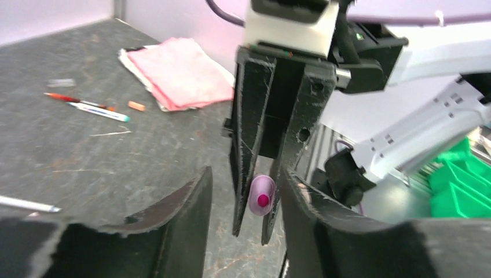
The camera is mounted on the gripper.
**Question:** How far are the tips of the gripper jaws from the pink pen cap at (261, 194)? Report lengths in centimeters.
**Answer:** 1.6 cm

